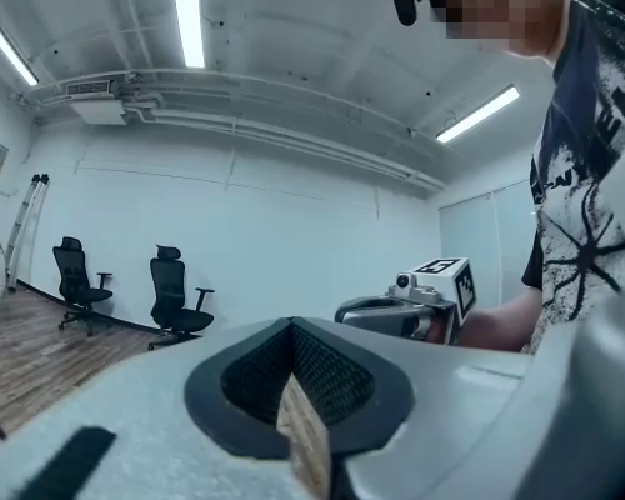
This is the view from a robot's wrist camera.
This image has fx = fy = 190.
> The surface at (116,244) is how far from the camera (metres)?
Approx. 1.700 metres
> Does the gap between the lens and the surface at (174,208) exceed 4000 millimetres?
No
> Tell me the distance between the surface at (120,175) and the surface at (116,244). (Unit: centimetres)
Approx. 99.6 centimetres
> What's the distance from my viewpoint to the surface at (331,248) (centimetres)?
Approx. 273.7 centimetres
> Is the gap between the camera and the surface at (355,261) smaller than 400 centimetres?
Yes
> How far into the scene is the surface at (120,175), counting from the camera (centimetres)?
Approx. 171.3 centimetres
